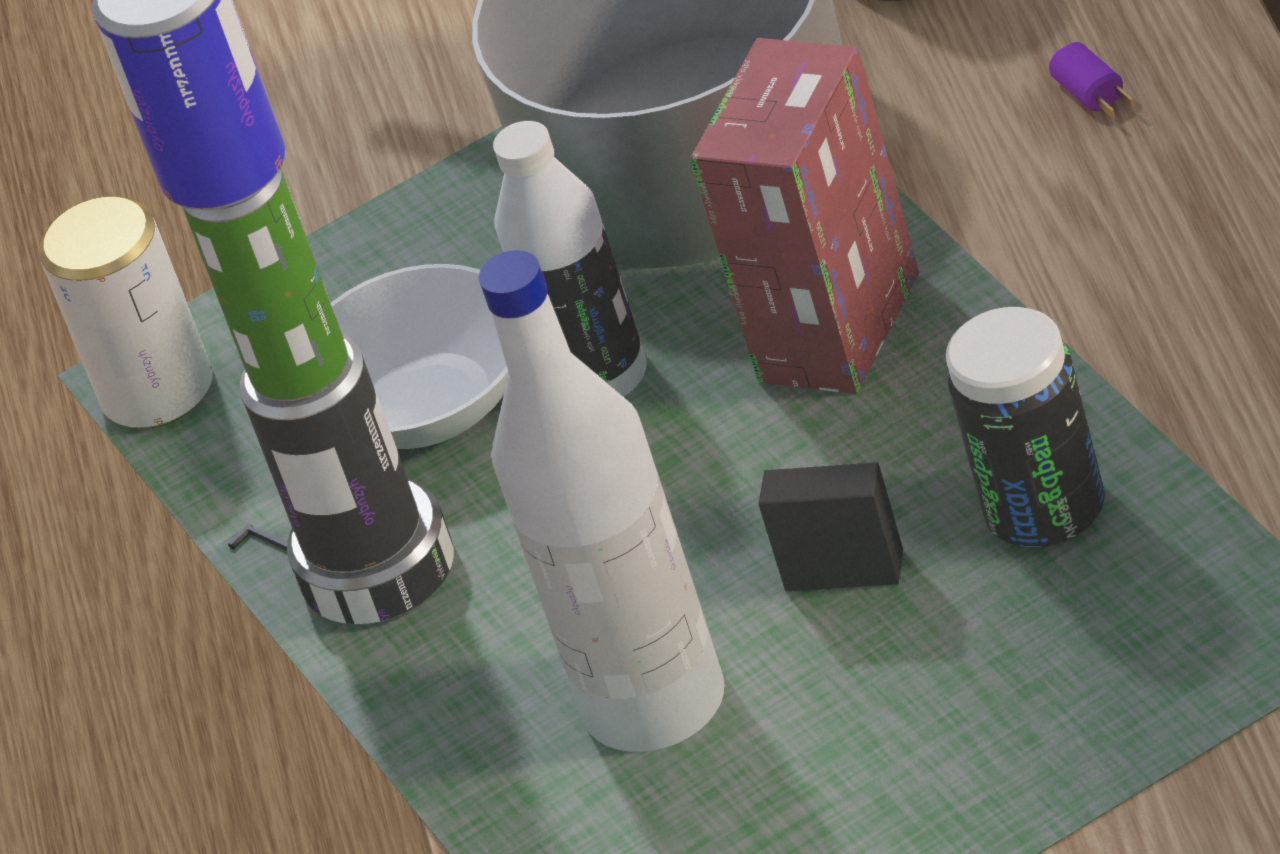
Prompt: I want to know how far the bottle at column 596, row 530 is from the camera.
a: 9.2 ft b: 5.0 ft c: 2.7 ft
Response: a

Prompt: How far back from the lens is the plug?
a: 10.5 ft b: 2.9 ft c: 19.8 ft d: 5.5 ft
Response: a

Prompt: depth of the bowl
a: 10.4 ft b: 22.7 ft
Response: a

